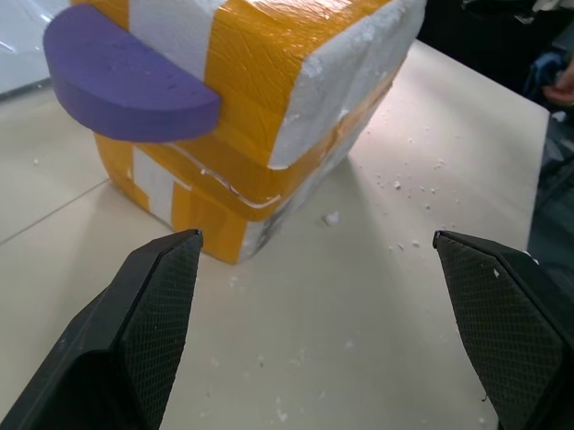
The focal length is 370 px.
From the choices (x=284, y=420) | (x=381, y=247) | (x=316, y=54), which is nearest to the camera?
(x=316, y=54)

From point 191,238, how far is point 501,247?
0.07m

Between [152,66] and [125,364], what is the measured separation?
5.77 inches

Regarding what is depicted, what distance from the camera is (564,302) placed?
0.210 ft

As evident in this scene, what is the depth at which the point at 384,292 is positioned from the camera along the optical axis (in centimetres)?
33.2

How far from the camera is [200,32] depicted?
15.4 centimetres

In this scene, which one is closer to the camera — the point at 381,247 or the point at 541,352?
the point at 541,352

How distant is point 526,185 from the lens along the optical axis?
0.51 m

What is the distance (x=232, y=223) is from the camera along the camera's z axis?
0.25 metres

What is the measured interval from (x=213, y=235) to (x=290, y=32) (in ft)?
0.54

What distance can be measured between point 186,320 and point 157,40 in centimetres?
13.9

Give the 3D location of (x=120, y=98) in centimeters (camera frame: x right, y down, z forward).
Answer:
(-7.0, -4.9, 15.2)

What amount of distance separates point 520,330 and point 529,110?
2.542ft

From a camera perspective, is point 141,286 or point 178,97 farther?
point 178,97

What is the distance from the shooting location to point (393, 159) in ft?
1.50

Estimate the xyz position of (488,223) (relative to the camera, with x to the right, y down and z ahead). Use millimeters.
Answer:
(239, 10, 432)

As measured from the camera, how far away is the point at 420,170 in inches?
18.06

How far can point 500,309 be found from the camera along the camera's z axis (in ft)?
0.24

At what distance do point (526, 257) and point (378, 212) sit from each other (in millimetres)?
323

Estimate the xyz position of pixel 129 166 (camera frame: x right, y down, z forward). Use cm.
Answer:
(-11.9, -3.7, 27.5)

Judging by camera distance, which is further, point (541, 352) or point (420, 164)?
point (420, 164)

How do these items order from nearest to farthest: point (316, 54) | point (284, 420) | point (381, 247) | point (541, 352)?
point (541, 352) → point (316, 54) → point (284, 420) → point (381, 247)

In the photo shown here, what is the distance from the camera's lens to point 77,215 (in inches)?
11.74
